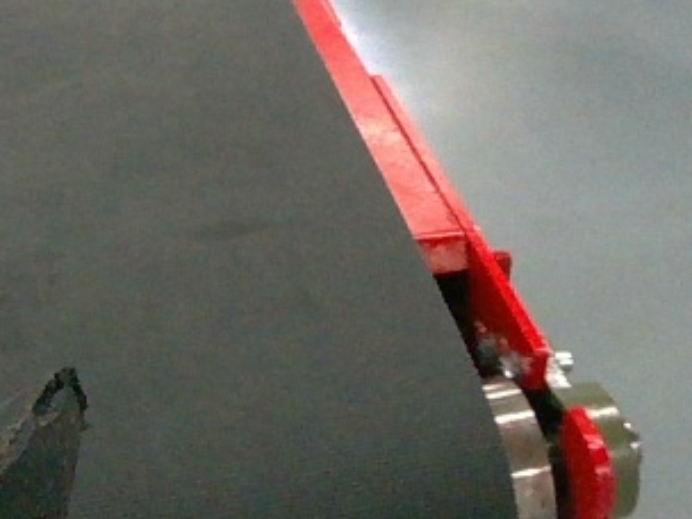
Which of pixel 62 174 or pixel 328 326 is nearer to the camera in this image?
pixel 328 326

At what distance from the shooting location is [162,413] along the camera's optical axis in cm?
41.0

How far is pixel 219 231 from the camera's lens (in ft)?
1.724

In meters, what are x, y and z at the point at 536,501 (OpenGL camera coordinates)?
(0.083, -0.105, -0.406)

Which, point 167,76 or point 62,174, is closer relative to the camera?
point 62,174

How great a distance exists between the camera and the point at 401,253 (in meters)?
0.506

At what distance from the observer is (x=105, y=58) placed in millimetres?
741

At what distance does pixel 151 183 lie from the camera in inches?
22.49

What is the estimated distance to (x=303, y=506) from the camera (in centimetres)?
38.3

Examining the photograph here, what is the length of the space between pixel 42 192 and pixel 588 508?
0.364 m

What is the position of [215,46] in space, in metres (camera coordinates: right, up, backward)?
(-0.110, 0.179, -0.760)

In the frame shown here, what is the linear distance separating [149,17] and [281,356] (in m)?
0.484

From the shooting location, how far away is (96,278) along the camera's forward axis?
0.488 m

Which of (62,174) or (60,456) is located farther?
(62,174)

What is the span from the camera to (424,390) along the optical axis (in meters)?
0.422

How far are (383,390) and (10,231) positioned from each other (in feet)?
0.801

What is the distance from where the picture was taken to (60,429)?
96mm

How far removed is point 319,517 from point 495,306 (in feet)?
0.530

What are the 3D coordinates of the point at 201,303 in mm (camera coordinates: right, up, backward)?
(-73, -22, -471)

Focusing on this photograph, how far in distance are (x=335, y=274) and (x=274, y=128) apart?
0.179m

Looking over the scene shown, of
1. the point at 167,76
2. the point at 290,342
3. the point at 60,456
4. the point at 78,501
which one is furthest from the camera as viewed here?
the point at 167,76

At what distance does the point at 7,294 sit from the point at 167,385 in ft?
0.372

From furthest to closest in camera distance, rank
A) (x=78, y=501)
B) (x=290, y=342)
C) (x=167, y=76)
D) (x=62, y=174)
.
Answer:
1. (x=167, y=76)
2. (x=62, y=174)
3. (x=290, y=342)
4. (x=78, y=501)
